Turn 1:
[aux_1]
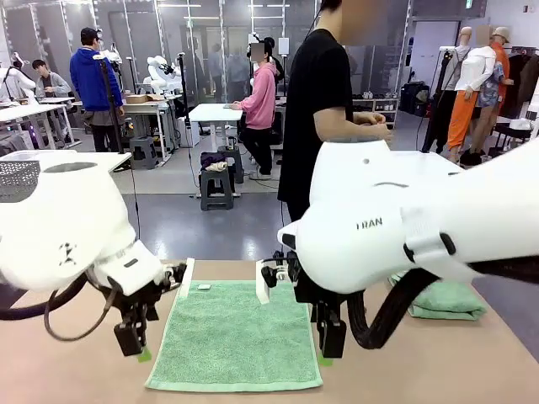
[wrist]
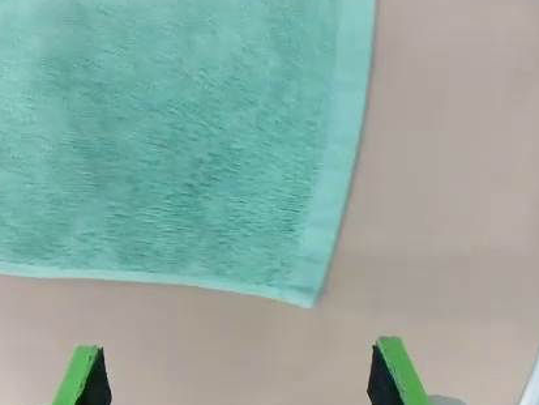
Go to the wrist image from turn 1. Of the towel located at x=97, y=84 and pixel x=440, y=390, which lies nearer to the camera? towel located at x=97, y=84
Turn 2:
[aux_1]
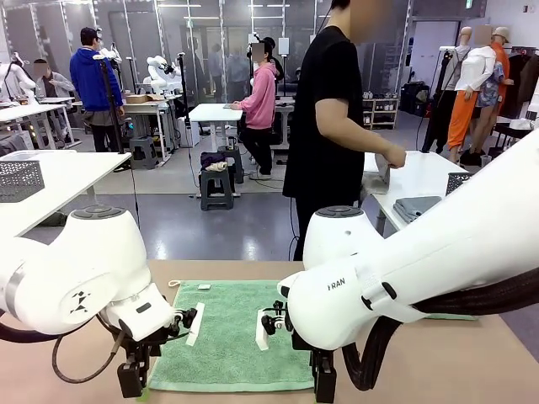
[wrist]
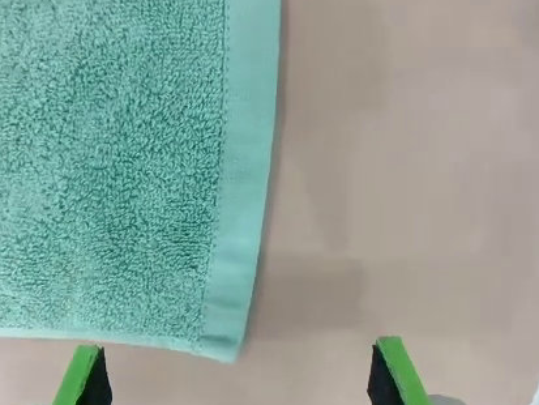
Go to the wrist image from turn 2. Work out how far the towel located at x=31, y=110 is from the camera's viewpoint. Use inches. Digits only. 5.9
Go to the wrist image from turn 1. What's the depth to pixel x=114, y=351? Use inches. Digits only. 9.8
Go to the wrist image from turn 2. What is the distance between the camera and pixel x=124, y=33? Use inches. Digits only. 5.6
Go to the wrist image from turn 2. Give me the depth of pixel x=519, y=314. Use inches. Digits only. 7.1
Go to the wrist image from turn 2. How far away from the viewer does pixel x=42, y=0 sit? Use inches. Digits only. 5.4
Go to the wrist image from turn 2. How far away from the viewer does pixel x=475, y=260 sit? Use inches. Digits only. 6.8
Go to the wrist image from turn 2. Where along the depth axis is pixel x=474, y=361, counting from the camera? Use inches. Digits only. 7.4
